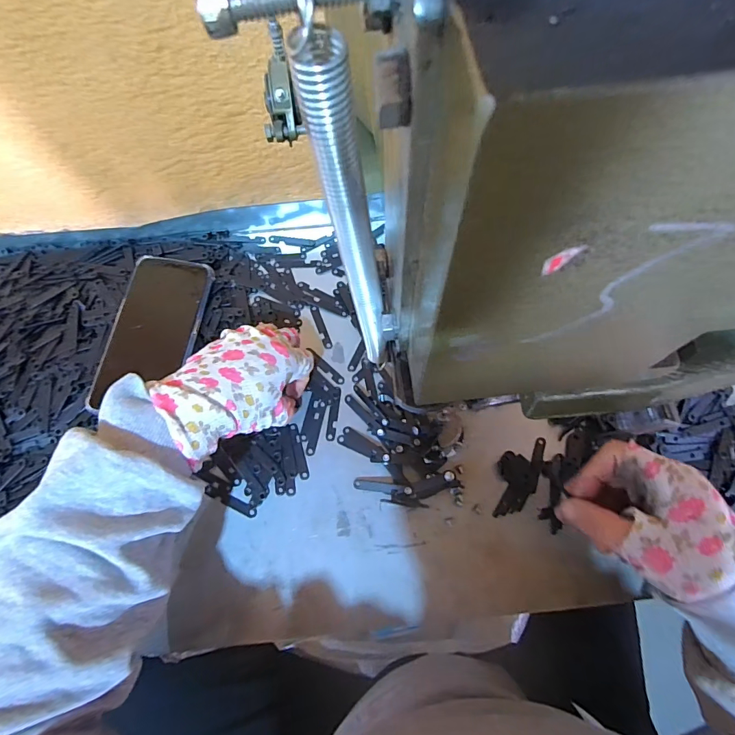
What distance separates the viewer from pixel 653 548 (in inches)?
9.79

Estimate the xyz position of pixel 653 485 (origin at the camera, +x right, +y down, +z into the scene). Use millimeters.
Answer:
(179, 74, 264)

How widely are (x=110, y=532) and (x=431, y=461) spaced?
236 mm

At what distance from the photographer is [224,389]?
298mm

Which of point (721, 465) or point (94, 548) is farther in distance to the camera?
point (721, 465)

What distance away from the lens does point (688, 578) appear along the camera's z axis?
0.239m

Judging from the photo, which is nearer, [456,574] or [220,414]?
[220,414]

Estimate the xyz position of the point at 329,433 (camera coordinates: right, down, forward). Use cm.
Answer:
(-3.5, 6.1, 39.0)

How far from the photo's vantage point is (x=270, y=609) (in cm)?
33.9

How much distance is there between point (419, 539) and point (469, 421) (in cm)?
11.2

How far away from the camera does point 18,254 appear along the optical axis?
451mm

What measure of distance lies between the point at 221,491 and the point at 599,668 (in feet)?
1.489

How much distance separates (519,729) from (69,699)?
0.293 m

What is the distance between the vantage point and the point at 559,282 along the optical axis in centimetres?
8.4

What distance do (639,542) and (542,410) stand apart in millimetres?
116

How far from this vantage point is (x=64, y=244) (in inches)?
17.44

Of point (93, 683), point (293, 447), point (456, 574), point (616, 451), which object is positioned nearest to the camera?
point (93, 683)

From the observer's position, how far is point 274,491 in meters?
0.372

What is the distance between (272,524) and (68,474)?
173 millimetres

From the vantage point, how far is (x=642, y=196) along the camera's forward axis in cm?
6.3

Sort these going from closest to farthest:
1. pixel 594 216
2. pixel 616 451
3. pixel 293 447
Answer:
pixel 594 216
pixel 616 451
pixel 293 447

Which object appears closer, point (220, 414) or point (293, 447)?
point (220, 414)

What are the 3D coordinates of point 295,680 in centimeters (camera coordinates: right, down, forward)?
(-8.1, 35.0, 47.2)
